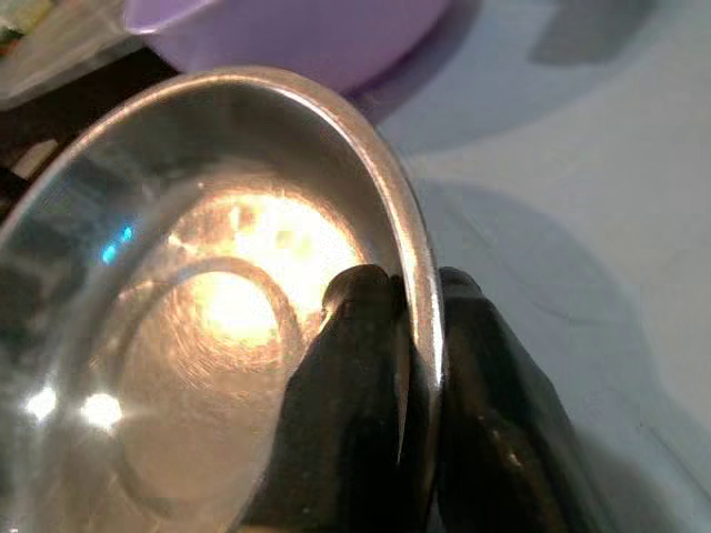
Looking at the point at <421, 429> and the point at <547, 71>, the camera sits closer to the point at <421, 429>.
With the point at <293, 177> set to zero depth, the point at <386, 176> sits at -4.5 cm.
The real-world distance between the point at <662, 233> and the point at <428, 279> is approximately 7.7 cm.
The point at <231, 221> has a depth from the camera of 14.9 cm.
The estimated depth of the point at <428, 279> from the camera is 7.4 cm.
